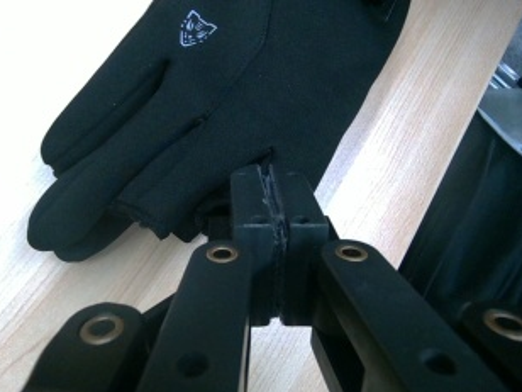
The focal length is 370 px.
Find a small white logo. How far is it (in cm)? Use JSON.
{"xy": [197, 29], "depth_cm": 16.2}
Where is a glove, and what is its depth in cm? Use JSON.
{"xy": [229, 85], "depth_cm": 16.4}
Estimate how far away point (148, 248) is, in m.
0.166
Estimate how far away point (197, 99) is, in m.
0.160
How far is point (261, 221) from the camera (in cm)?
8.8
